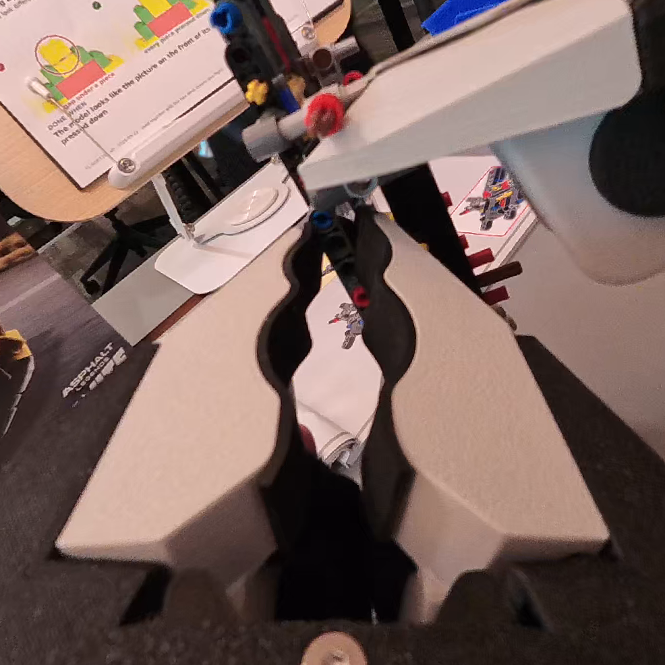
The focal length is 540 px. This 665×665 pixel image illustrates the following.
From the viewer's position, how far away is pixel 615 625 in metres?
0.059

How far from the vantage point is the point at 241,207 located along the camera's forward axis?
1.904ft

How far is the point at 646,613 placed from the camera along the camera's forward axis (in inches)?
2.35

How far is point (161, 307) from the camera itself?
526mm

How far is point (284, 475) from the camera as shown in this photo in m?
0.075

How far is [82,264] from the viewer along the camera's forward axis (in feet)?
9.405

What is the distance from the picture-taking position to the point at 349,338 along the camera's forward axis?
0.351 metres

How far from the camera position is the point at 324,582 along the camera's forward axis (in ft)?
0.762

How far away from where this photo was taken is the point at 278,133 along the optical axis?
0.372 ft
